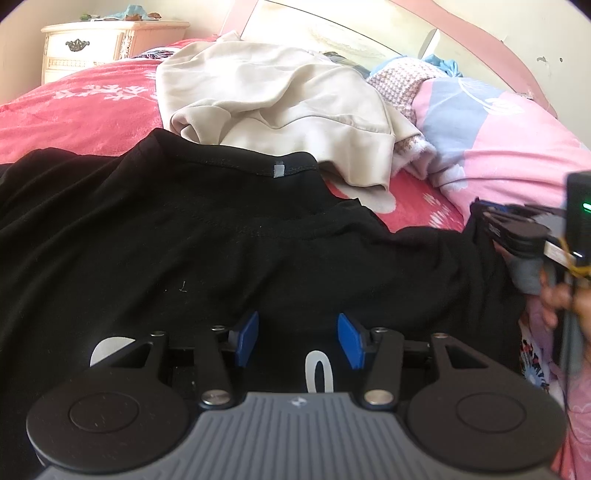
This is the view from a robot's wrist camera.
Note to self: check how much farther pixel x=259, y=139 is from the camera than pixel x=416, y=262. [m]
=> 0.047
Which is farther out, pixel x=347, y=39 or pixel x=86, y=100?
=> pixel x=347, y=39
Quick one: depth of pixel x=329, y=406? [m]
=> 0.057
